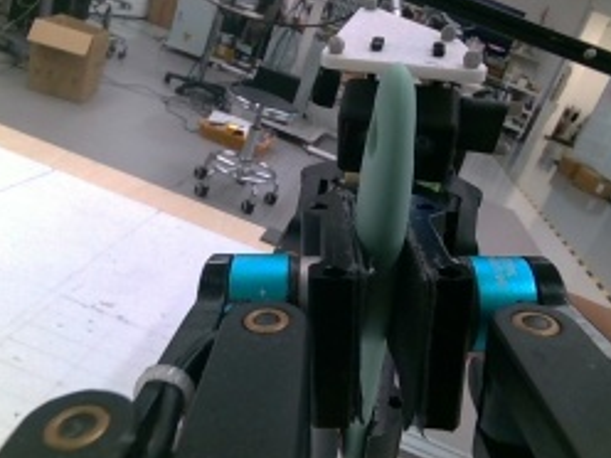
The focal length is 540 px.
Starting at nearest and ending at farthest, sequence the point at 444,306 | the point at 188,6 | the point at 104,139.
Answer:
the point at 444,306, the point at 104,139, the point at 188,6

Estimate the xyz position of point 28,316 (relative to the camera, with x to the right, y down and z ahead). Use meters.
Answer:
(-0.188, 0.059, 0.368)

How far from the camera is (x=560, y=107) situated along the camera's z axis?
4.338 m

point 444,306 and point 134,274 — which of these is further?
point 134,274

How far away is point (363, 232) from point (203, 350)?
0.035 m

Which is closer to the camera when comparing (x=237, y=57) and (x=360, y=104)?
(x=360, y=104)

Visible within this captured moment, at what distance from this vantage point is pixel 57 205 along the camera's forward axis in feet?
1.688

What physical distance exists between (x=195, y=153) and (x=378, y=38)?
2.555 meters

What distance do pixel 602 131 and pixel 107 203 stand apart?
15.239ft

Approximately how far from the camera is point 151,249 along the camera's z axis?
0.500 metres

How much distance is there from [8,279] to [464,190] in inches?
13.53

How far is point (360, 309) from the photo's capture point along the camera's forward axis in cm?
8.5

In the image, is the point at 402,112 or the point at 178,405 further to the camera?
the point at 402,112

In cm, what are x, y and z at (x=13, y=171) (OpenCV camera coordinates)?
(-29.6, -5.9, 54.4)

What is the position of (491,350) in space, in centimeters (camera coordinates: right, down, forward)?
(2.5, 1.7, 7.3)

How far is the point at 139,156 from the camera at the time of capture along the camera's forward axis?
236.4cm

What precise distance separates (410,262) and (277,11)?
3.592 meters

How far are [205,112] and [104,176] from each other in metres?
2.820

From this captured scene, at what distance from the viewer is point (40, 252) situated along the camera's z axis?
43.8cm

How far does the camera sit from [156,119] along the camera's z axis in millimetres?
2951

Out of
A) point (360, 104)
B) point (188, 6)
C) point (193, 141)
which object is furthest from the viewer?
point (188, 6)

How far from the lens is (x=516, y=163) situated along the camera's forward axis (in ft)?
15.050

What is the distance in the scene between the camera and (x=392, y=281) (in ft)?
0.307
